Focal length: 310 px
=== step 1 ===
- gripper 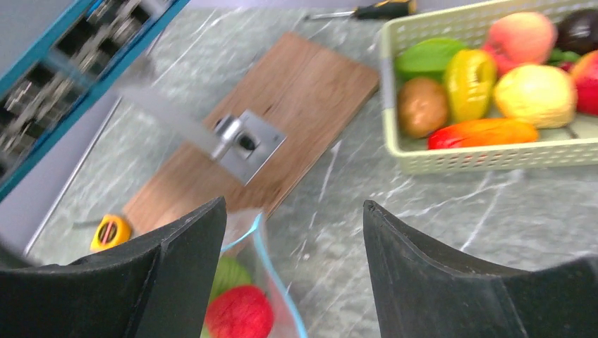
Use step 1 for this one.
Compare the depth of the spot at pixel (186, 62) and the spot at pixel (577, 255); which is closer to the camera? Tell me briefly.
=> I'd say the spot at pixel (577, 255).
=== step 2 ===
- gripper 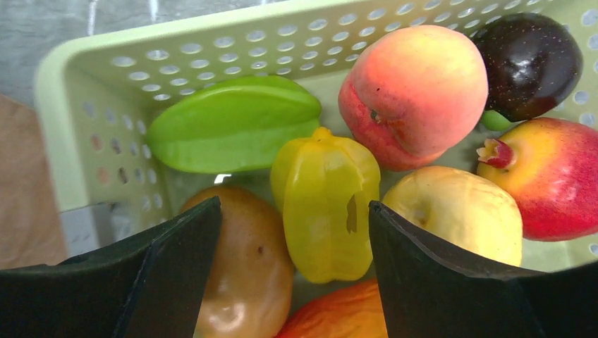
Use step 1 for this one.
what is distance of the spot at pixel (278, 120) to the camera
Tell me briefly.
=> It's roughly 497mm from the lens.
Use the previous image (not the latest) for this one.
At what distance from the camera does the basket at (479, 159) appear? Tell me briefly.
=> About 349mm from the camera.
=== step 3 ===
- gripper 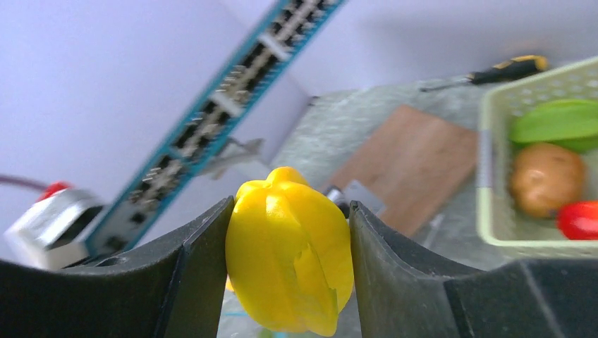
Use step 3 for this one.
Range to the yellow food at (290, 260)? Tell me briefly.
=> 119mm.
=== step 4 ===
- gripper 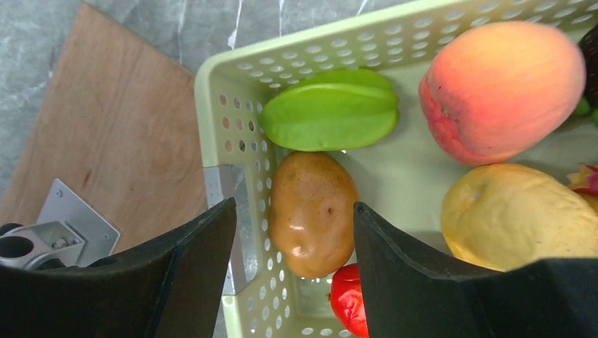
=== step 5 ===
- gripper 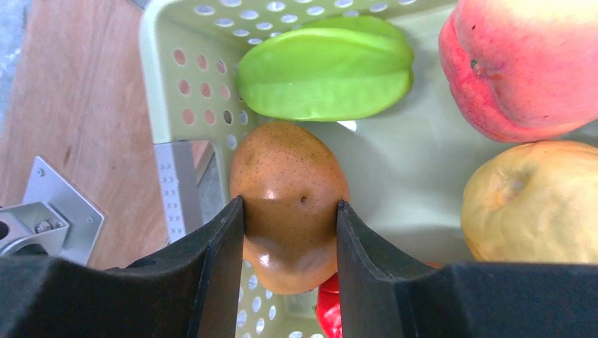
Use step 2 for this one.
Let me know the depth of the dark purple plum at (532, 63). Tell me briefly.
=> Close to 167mm.
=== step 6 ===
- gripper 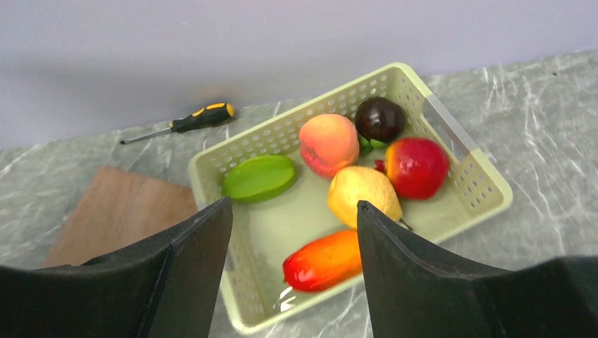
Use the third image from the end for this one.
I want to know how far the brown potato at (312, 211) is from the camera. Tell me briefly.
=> About 194mm.
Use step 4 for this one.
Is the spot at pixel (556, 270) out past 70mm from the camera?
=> No.
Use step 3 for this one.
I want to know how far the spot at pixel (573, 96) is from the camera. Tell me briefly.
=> About 346mm.
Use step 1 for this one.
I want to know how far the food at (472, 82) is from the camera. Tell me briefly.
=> Roughly 374mm from the viewpoint.
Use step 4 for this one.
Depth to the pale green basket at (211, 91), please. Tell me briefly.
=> 186mm or so.
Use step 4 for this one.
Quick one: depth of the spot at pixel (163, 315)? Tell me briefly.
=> 73mm.
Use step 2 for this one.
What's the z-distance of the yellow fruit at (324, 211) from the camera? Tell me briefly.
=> Close to 147mm.
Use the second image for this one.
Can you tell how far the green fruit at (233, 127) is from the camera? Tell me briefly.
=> Depth: 158mm.
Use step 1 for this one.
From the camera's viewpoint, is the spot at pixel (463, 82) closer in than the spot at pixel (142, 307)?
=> No.
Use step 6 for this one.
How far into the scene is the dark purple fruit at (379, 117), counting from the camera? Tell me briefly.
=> About 376mm from the camera.
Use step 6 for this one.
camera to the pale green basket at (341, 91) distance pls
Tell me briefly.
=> I'd say 379mm.
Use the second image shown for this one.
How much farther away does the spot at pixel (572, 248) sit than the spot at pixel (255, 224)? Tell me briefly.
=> Close to 67mm.
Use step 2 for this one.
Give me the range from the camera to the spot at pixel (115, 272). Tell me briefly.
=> Its depth is about 68mm.
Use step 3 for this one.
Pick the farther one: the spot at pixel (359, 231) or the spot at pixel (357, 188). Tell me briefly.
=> That would be the spot at pixel (357, 188).
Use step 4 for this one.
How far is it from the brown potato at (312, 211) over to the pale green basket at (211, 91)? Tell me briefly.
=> Straight line: 97mm.
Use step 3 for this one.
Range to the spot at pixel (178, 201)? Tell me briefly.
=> Roughly 768mm.
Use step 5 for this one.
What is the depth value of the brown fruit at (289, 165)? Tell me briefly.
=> About 137mm from the camera.
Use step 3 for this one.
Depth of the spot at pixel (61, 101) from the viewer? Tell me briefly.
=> That's 617mm.
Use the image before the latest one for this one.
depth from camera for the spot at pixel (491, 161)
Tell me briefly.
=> 137mm.
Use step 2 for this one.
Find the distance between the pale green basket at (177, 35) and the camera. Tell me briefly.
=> It's 125mm away.
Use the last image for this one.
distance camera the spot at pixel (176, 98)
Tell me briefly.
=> 472mm or so.
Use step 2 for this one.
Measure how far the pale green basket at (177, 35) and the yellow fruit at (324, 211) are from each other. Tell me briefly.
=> My estimate is 100mm.
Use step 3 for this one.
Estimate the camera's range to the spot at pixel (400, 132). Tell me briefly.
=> The camera is 554mm from the spot at pixel (400, 132).
